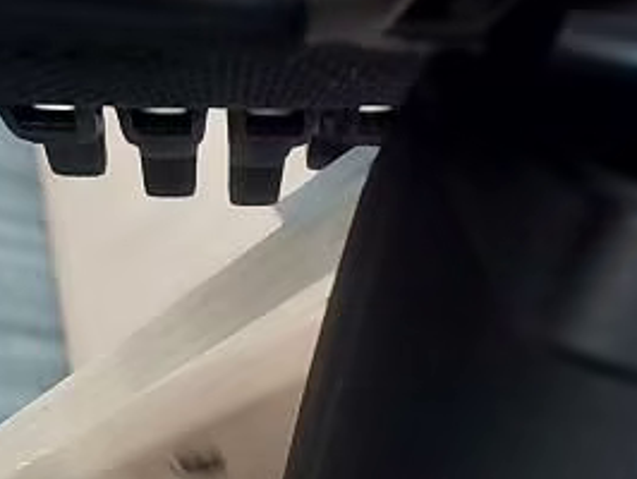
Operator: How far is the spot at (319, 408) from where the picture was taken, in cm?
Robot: 6.7 cm
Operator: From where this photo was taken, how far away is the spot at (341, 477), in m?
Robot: 0.063 m
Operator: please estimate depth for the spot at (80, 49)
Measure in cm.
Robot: 6.5 cm
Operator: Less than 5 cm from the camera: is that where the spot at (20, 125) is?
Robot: no
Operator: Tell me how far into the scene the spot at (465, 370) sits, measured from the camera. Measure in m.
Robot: 0.055 m
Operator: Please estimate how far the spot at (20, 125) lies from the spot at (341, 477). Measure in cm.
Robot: 8.9 cm
